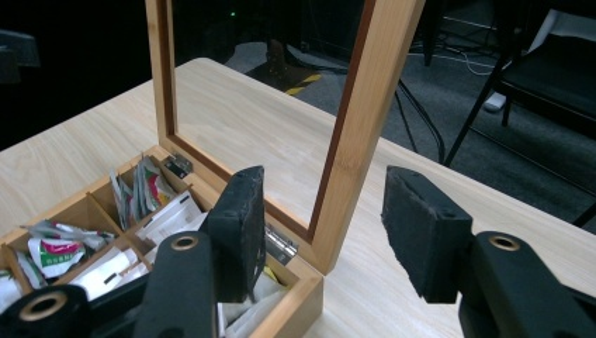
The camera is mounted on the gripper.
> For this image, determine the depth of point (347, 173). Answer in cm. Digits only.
17.9
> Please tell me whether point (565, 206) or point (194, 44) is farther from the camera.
point (565, 206)
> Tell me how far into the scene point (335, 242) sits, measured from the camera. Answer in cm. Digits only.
20.6
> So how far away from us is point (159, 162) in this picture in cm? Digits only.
31.4
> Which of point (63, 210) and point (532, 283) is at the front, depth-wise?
point (532, 283)
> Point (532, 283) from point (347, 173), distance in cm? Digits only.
12.7
